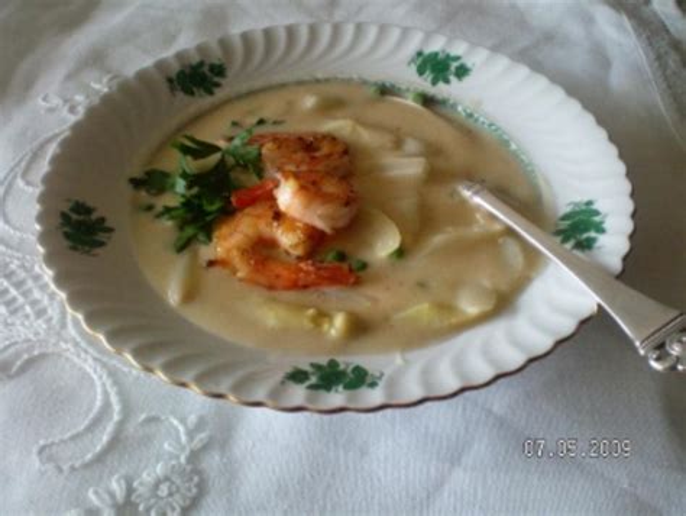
Prompt: How far away from the viewer does the creamy soup sit? Measure in cm. No need to be exact. Reply in plain English.
Response: 47 centimeters or so.

Prompt: Of the two, pixel [144, 392] and pixel [36, 123], which one is farther back? Reply in plain English.
Response: Pixel [36, 123] lies farther out.

Prompt: Does pixel [246, 76] appear deeper in the image than pixel [287, 384]? Write 1 for yes and 0 for no.
Response: 1

